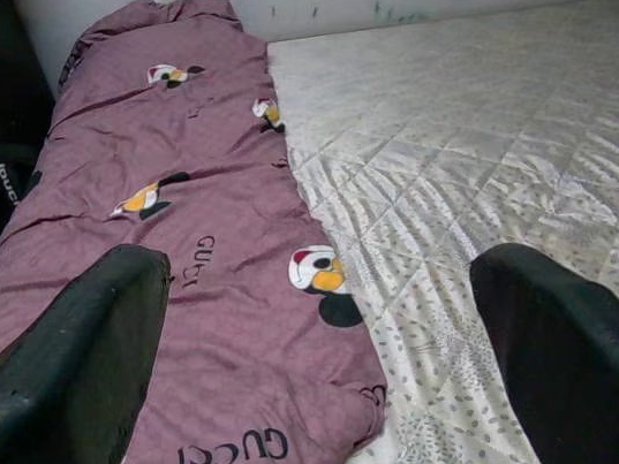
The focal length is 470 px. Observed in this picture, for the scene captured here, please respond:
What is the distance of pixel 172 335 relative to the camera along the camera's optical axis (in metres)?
0.51

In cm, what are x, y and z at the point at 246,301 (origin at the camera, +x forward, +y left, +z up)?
(54.0, 7.3, -8.0)

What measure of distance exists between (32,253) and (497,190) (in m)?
0.68

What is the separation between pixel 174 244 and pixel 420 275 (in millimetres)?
320

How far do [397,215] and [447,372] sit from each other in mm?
262

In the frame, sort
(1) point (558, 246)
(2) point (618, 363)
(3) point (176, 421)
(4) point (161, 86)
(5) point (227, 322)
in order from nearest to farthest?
(2) point (618, 363) → (3) point (176, 421) → (5) point (227, 322) → (1) point (558, 246) → (4) point (161, 86)

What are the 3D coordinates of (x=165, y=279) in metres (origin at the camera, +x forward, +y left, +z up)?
(0.099, 0.031, -0.010)

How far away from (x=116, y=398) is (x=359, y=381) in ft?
1.33

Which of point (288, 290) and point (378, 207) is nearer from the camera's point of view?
point (288, 290)

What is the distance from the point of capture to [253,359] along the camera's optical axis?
475 millimetres

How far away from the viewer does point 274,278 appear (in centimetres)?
56.6

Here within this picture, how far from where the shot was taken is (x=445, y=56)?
1.15 m

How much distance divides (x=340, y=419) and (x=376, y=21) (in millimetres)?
1252

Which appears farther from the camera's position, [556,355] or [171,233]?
[171,233]

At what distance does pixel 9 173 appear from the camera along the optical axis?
99.5 centimetres

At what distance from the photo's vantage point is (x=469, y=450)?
1.370ft

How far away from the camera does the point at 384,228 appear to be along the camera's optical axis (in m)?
0.66

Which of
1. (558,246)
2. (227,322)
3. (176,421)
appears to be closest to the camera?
(176,421)

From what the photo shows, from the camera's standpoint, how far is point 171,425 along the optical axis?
39.5 centimetres

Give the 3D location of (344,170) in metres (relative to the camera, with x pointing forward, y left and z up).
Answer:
(0.783, -0.057, 0.101)

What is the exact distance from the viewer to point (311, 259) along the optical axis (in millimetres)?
593

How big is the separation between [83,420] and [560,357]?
7.2cm
